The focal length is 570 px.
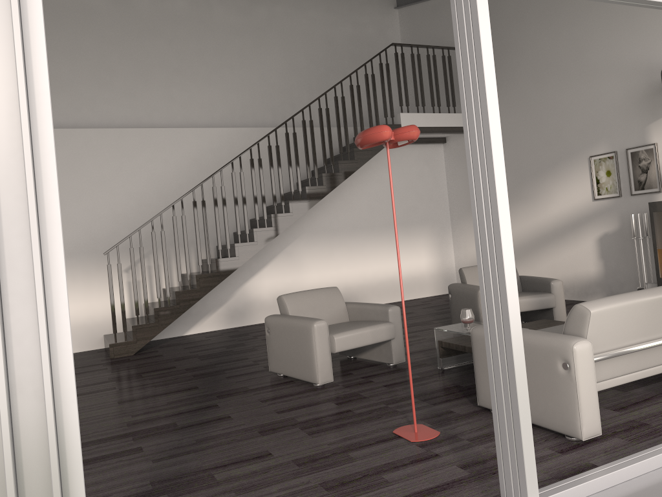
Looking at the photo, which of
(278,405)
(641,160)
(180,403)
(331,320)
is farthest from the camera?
(641,160)

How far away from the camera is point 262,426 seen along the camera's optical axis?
3765mm

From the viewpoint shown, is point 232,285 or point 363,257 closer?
point 232,285

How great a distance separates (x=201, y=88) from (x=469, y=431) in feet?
25.4

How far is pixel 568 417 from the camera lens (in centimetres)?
298

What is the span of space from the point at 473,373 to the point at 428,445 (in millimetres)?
1566

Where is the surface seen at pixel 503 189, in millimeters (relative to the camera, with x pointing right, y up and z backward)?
(657, 141, -2178)

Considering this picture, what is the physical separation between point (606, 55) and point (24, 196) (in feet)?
24.4

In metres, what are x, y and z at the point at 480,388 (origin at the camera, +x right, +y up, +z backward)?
(0.94, -1.02, -3.61)

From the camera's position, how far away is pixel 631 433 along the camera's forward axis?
303cm

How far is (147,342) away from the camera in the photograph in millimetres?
7064

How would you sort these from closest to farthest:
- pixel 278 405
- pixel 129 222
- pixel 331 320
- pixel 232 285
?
pixel 278 405, pixel 331 320, pixel 129 222, pixel 232 285

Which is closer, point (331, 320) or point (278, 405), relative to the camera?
point (278, 405)

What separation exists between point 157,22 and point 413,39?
4692mm

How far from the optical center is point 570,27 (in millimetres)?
7662

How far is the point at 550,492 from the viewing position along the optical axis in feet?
7.61

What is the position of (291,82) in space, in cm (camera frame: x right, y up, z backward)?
(-71, 257, -1026)

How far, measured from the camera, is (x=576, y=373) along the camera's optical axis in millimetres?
2932

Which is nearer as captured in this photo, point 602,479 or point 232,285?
point 602,479

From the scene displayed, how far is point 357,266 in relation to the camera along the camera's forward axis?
947 centimetres

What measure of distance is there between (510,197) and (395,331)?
15.4ft

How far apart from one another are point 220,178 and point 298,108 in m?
2.47

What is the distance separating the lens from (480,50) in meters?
2.18
